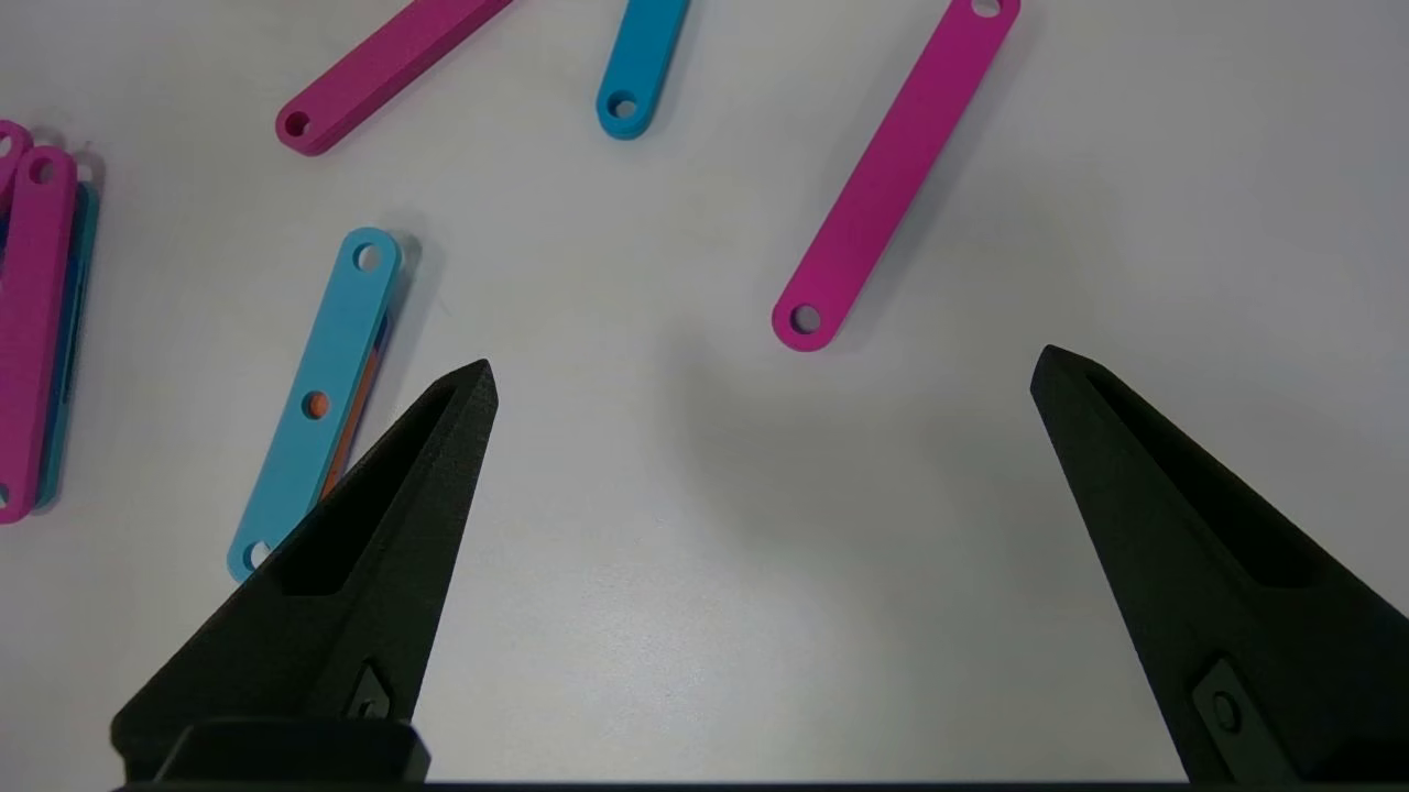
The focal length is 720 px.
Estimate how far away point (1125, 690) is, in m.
0.20
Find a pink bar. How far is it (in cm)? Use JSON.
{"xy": [898, 166], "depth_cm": 21.3}
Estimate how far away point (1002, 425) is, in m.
0.21
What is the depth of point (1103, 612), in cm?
20.5
